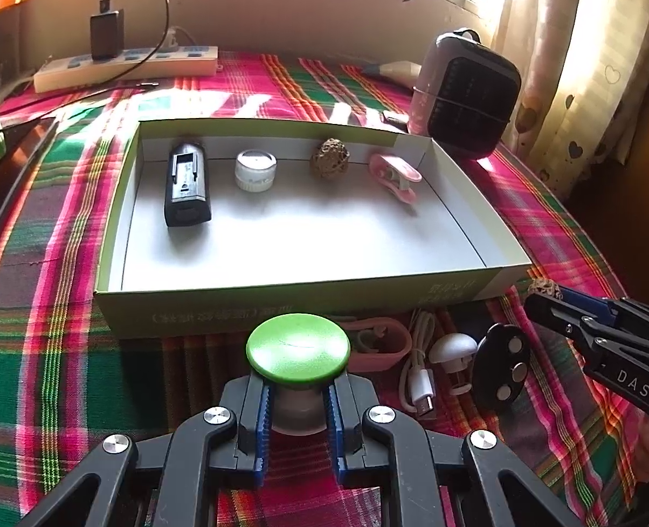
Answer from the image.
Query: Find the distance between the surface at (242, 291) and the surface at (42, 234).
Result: Roughly 145 mm.
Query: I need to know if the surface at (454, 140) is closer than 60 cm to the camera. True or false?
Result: True.
